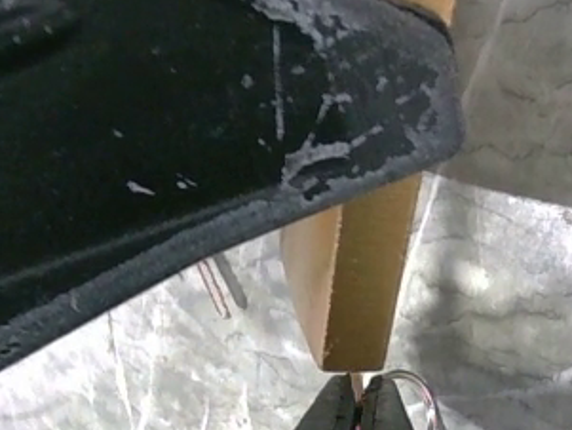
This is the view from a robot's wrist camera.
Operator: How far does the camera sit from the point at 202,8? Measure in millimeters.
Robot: It's about 65 millimeters away.
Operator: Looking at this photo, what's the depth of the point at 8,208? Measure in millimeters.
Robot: 70 millimeters.
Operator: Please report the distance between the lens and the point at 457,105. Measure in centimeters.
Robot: Approximately 7.3 centimeters.
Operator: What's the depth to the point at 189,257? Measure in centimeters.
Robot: The point at 189,257 sits about 7.3 centimeters away.
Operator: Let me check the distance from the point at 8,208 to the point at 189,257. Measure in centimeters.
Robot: My estimate is 1.6 centimeters.
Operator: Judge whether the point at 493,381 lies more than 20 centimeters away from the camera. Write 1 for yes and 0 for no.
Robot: 0
